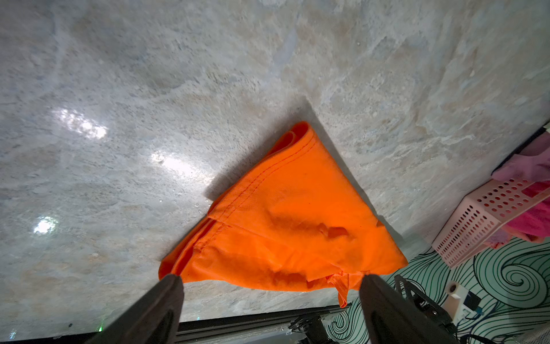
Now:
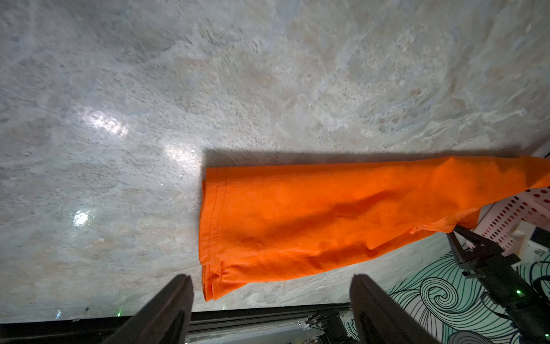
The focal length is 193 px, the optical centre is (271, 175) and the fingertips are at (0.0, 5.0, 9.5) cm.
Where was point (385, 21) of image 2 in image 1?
[361, 67]
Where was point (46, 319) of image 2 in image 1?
[25, 337]
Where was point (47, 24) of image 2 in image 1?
[72, 66]
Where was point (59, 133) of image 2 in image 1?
[68, 157]
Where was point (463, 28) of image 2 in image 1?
[422, 73]
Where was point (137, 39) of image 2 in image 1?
[151, 79]
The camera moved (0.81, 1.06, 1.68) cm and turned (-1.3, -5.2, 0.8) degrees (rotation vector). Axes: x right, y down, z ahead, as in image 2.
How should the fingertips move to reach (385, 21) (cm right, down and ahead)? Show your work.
Same point in image 1: (361, 67)
Lens distortion: small
With the camera's turn undone = (361, 67) rotated by (1.3, 5.2, -0.8) degrees = (383, 54)
Parallax in y = 54 - 21 = 33 px
Pixels from centre = 54 - 175 = -121 px
Depth = (focal length * move down - pixels from centre * move ahead) / parallax = (193 * 1.06 - (-121) * 1.68) / 33 = (204.58 - (-203.28)) / 33 = 407.86 / 33 = 12.4 cm
Right of the camera ≈ 7.3 cm
Down from the camera ≈ -9.2 cm
From the fingertips = (right, down, depth) - fingertips = (7.3, -9.2, 12.4) - (0.0, 5.0, 9.5) = (7.3, -14.2, 2.9) cm
If I closed now, would that point be between the fingertips? no
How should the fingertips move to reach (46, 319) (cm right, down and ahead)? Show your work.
Same point in image 1: (25, 337)
Lens distortion: small
With the camera's turn undone = (25, 337) rotated by (1.3, 5.2, -0.8) degrees = (72, 317)
Parallax in x = 72 - 46 = 26 px
Pixels from centre = 72 - 271 = -199 px
Depth = (focal length * move right - pixels from centre * move ahead) / parallax = (193 * 0.81 - (-199) * 1.68) / 26 = (156.33 - (-334.32)) / 26 = 490.65 / 26 = 18.9 cm
Right of the camera ≈ -22.2 cm
Down from the camera ≈ 13.3 cm
From the fingertips = (right, down, depth) - fingertips = (-22.2, 13.3, 18.9) - (0.0, 5.0, 9.5) = (-22.2, 8.3, 9.4) cm
If I closed now, would that point be between the fingertips? no
